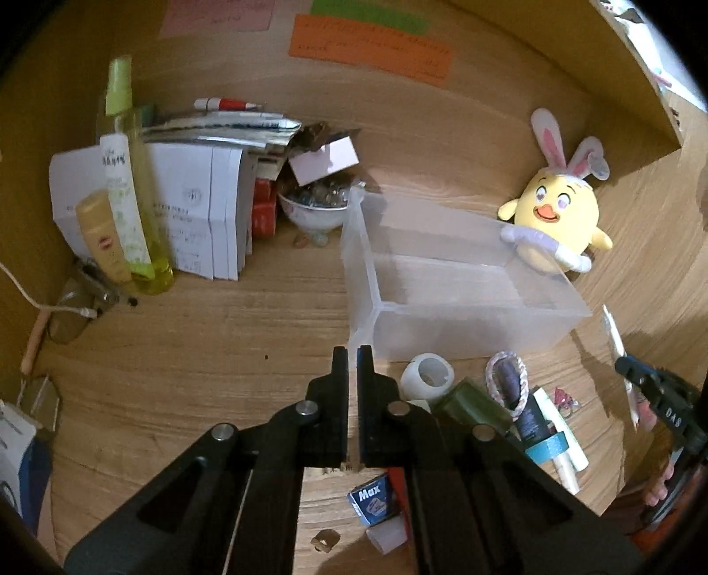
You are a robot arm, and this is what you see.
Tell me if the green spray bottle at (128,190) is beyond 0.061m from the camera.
yes
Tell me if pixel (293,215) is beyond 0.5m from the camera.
no
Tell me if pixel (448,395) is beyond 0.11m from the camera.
yes
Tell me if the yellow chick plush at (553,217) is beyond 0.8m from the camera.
no
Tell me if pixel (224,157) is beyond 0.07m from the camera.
yes
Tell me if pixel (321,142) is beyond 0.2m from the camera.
yes
